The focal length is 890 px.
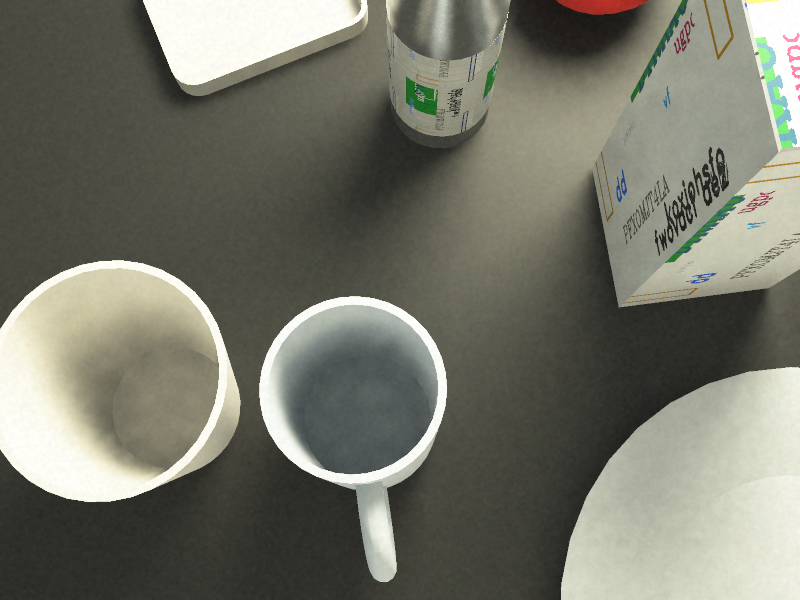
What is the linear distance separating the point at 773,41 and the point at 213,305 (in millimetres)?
279

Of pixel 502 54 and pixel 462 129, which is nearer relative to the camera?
pixel 462 129

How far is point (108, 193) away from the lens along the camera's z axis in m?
0.450

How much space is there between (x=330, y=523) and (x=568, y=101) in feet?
0.793

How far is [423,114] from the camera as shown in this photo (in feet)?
1.375

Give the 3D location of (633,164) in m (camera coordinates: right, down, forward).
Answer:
(0.099, -0.058, 0.380)

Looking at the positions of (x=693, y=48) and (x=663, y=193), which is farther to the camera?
(x=663, y=193)

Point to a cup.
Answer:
(113, 383)

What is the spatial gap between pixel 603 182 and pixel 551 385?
3.98 inches

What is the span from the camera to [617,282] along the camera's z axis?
0.430 metres

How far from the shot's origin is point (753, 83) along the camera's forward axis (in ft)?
0.840

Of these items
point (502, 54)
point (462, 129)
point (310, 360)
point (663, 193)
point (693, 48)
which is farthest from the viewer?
point (502, 54)

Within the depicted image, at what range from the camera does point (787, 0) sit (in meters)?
0.256

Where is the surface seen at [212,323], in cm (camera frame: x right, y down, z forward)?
(-7.0, 0.9, 33.2)

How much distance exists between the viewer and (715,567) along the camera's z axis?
0.402m

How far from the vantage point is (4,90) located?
0.463 m

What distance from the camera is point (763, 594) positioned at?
0.399m

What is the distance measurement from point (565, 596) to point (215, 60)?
31.2cm
